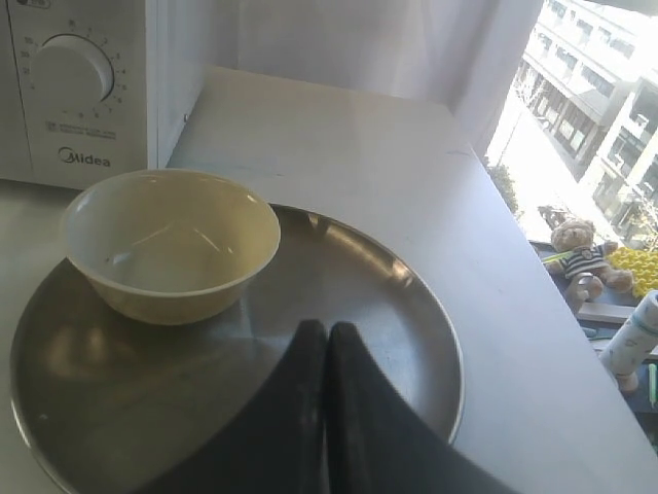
Q: If the camera's axes are x right, y forward, z up, what are the coordinates of the teddy bear relative to the camera, in cm?
A: (75.8, 152.0, -9.7)
